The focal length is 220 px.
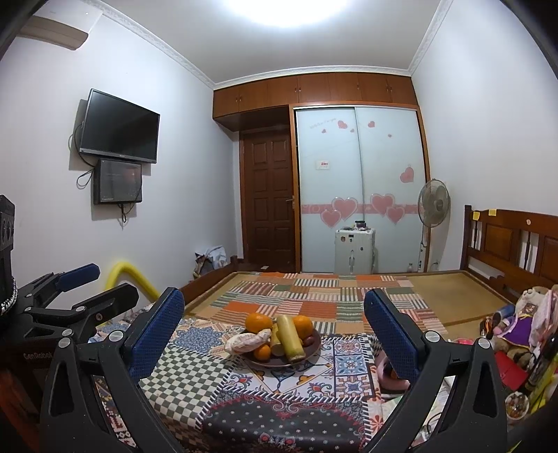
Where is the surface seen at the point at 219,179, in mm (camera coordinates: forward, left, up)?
(2709, 699, 680)

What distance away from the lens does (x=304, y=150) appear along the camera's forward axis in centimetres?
226.8

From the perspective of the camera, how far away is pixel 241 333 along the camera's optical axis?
48.2cm

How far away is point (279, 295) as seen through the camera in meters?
1.215

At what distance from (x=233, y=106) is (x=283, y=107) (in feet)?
2.099

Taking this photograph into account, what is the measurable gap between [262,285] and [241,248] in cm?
190.0

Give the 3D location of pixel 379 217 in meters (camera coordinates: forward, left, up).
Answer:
(2.111, -1.140, 0.151)

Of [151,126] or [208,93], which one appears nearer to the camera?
[151,126]

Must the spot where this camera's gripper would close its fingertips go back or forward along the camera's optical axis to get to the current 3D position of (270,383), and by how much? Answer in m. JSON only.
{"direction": "forward", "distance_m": 0.202}

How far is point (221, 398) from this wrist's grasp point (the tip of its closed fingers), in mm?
315

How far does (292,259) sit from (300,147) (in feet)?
4.986

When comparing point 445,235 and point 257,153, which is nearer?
point 445,235

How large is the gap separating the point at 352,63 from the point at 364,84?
30.7 centimetres

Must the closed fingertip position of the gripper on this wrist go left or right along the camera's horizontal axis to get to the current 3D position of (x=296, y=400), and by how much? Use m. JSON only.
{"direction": "right", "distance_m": 0.040}

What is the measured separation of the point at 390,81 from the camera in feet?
5.963

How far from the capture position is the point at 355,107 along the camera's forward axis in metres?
2.020

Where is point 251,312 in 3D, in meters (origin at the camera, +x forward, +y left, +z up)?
(1.016, 0.103, -0.402)

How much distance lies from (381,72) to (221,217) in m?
2.796

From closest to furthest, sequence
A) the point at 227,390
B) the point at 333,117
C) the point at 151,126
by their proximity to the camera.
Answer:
the point at 227,390, the point at 151,126, the point at 333,117

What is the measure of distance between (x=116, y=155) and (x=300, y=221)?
6.183 ft

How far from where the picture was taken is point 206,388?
0.310 metres

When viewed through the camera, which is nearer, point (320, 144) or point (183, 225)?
point (183, 225)

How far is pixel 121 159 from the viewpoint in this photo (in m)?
1.149

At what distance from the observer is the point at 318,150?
2.225 m

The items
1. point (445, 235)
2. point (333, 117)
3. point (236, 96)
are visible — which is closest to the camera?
point (445, 235)

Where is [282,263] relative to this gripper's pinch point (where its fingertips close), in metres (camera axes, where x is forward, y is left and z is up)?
(2.932, -0.140, -0.419)

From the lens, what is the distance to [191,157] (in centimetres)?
209.6
